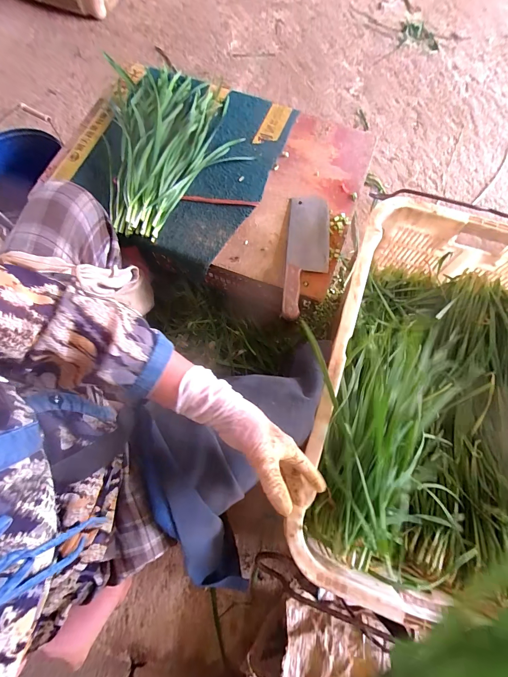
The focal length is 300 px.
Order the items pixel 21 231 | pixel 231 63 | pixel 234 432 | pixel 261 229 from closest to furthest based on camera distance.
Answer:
pixel 234 432 < pixel 21 231 < pixel 261 229 < pixel 231 63

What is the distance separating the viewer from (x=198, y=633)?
0.705m

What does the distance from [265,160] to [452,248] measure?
47.5 cm

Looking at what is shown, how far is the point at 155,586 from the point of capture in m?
0.727

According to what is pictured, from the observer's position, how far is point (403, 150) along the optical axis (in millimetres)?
1214

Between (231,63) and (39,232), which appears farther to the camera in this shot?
(231,63)

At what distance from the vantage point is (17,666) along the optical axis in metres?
0.188

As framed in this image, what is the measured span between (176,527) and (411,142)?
1.544m

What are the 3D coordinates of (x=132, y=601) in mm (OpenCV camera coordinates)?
(-290, 629, 722)

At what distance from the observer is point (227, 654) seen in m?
0.674

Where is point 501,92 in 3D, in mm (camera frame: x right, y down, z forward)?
(1181, -1179, 1447)

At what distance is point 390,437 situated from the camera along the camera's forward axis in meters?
0.492

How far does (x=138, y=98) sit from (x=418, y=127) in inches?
45.17

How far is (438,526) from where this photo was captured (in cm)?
52.2

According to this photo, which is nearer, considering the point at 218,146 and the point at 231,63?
the point at 218,146

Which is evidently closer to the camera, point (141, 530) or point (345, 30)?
point (141, 530)

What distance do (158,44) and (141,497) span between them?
1.771 metres

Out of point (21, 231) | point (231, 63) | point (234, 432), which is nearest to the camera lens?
point (234, 432)

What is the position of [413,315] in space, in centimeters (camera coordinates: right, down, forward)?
(36.2, -5.3, 68.9)

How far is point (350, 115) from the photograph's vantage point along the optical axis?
4.129 ft

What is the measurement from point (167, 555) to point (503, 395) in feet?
2.746

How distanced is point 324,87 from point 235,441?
1534 millimetres

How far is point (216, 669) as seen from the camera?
0.684 m
